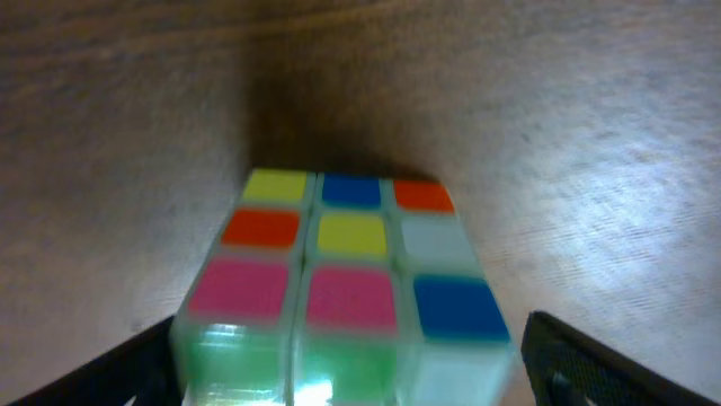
side offset the cube at (x=462, y=345): 1.7 centimeters right.
